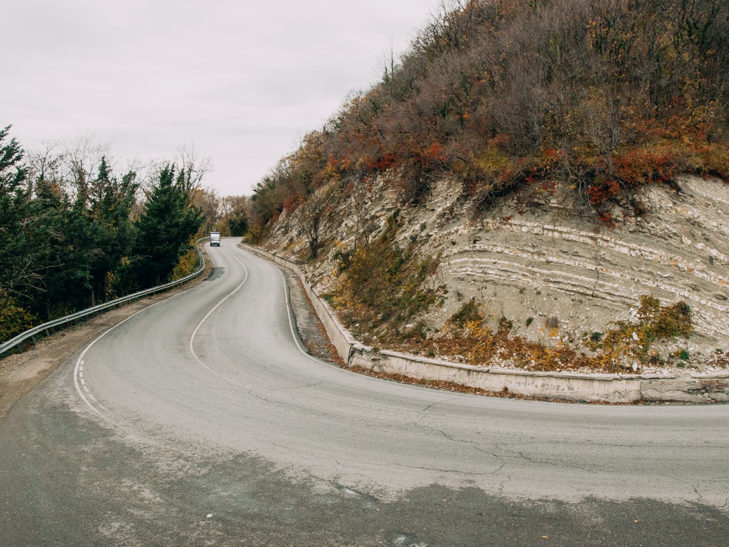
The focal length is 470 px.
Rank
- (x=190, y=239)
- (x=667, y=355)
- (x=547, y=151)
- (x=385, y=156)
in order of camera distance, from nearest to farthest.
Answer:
(x=667, y=355) < (x=547, y=151) < (x=385, y=156) < (x=190, y=239)

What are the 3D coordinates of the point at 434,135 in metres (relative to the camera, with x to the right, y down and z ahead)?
(3.64, -7.16, 24.11)

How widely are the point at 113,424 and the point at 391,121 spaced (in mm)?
22728

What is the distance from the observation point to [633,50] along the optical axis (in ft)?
66.0

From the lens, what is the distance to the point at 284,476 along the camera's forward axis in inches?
291

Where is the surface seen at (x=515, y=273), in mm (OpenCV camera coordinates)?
(5199, 0, 15972)

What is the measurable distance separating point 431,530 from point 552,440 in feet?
12.4

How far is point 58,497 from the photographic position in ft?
22.6

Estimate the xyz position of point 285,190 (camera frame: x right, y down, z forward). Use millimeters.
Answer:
(-10698, -11308, 63717)

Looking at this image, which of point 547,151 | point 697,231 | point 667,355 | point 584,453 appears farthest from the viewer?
point 547,151

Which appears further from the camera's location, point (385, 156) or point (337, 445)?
point (385, 156)

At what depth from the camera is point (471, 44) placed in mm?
27774

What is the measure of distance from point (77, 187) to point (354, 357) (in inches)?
1569

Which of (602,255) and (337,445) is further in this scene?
(602,255)

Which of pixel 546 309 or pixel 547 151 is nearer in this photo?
pixel 546 309

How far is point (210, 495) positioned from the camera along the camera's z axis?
22.4ft

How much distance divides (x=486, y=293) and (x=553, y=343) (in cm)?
318

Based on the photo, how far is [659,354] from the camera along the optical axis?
12.2 meters

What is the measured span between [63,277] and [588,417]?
93.9ft

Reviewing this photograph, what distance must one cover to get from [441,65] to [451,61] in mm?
1054

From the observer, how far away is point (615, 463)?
7.39 meters

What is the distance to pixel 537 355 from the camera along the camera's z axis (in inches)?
529

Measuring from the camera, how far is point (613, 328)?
13251mm
